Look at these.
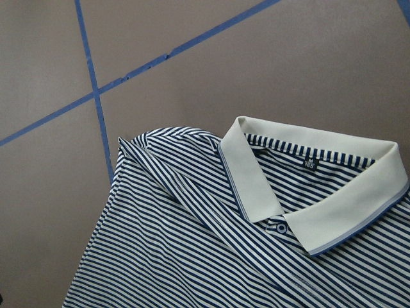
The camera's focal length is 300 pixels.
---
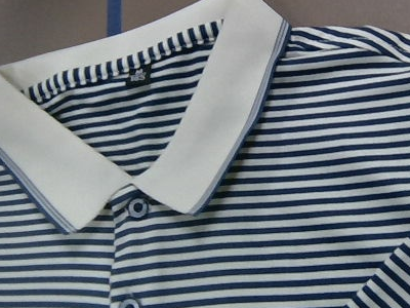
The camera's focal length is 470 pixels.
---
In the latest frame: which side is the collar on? Left.
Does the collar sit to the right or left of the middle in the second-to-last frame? Right.
